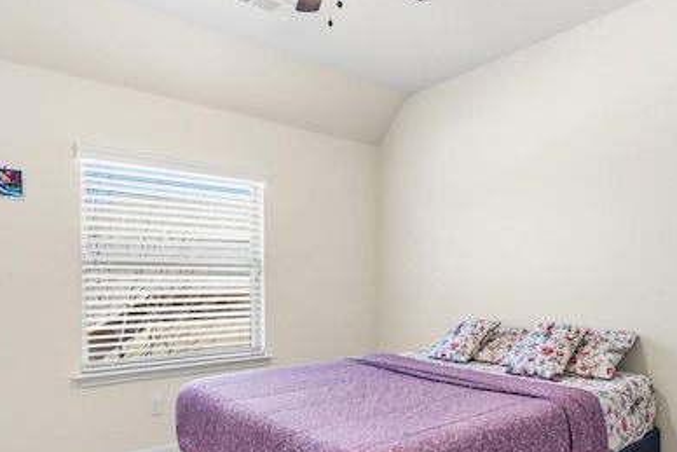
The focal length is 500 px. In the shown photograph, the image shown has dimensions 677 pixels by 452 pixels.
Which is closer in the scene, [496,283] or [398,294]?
[496,283]

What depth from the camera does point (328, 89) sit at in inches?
161

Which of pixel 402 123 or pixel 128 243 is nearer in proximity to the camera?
pixel 128 243

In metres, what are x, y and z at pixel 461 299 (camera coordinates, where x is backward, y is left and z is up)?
(-3.80, -0.97, -0.58)

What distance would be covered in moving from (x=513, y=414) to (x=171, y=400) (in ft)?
8.41

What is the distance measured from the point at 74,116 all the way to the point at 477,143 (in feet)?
8.81

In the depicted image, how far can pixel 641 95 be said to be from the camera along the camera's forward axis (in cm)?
276

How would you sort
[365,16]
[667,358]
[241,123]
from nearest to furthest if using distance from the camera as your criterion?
[667,358], [365,16], [241,123]

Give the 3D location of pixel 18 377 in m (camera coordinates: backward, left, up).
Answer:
(-3.13, 1.86, -0.91)

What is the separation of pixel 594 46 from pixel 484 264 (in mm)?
1584

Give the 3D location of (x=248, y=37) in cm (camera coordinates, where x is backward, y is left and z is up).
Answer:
(-355, 56, 121)

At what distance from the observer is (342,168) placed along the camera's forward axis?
4.57m

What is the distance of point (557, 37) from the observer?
10.6ft

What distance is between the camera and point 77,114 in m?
3.45

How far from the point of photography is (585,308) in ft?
9.60

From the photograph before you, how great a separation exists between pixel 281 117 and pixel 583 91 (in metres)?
2.26

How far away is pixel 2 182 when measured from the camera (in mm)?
3200

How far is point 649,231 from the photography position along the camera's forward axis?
2.64 metres

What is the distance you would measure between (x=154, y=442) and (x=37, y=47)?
254cm

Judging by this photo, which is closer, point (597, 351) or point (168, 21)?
point (597, 351)

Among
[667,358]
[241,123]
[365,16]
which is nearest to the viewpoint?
[667,358]

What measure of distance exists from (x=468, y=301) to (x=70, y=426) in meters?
2.79

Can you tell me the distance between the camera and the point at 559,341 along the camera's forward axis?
2.72 metres
